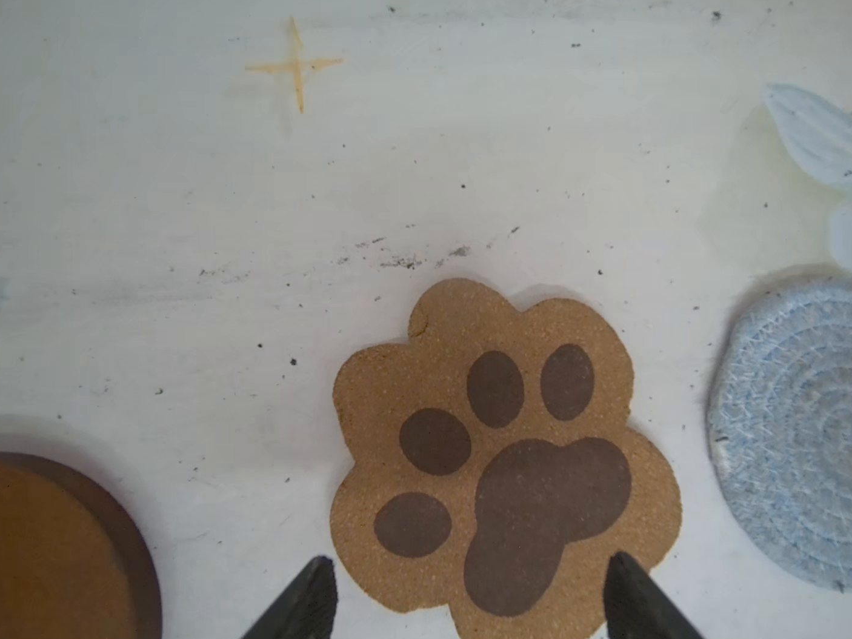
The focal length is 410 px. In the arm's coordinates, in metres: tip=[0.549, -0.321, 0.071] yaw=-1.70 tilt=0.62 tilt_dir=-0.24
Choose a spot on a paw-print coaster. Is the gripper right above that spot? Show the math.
Paw-print coaster: pixel (505, 481)
Where the gripper would land: (457, 531)
Offset right in the image: about 0.017 m
Offset up in the image: about 0.015 m
Image right, in the arm's axes = (cos(yaw), sin(yaw)) = (cos(-1.70), sin(-1.70)) = (-0.129, -0.992)
Image up, in the arm's axes = (-sin(yaw), cos(yaw)) = (0.992, -0.129)
Move = offset right * image right + offset up * image up = 0.017 * (-0.129, -0.992) + 0.015 * (0.992, -0.129) = (0.013, -0.019) m
Target = tip + move = (0.549, -0.321) + (0.013, -0.019) = (0.562, -0.340) m
Length of the move = sqrt(0.013^2 + (-0.019)^2) = 0.023 m
Lined up (within 0.02 m)? 0.023 >= 0.02, so no
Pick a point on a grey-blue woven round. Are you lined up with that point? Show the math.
Grey-blue woven round: pixel (840, 415)
Where the gripper would land: (457, 531)
Offset right in the image: about 0.146 m
Offset up in the image: about 0.035 m
Image right, in the arm's axes = (cos(yaw), sin(yaw)) = (cos(-1.70), sin(-1.70)) = (-0.129, -0.992)
Image up, in the arm's axes = (-sin(yaw), cos(yaw)) = (0.992, -0.129)
Move = offset right * image right + offset up * image up = 0.146 * (-0.129, -0.992) + 0.035 * (0.992, -0.129) = (0.016, -0.149) m
Target = tip + move = (0.549, -0.321) + (0.016, -0.149) = (0.565, -0.470) m
Length of the move = sqrt(0.016^2 + (-0.149)^2) = 0.150 m
Lined up (within 0.02 m)? 0.150 >= 0.02, so no
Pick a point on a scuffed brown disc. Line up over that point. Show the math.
Scuffed brown disc: pixel (33, 595)
Where the gripper would land: (457, 531)
Offset right in the image: about -0.125 m
Offset up in the image: about -0.013 m
Image right, in the arm's axes = (cos(yaw), sin(yaw)) = (cos(-1.70), sin(-1.70)) = (-0.129, -0.992)
Image up, in the arm's axes = (-sin(yaw), cos(yaw)) = (0.992, -0.129)
Move = offset right * image right + offset up * image up = -0.125 * (-0.129, -0.992) + (-0.013) * (0.992, -0.129) = (0.003, 0.126) m
Target = tip + move = (0.549, -0.321) + (0.003, 0.126) = (0.552, -0.195) m
Length of the move = sqrt(0.003^2 + 0.126^2) = 0.126 m
Lined up before moving (within 0.02 m)? 0.126 >= 0.02, so no
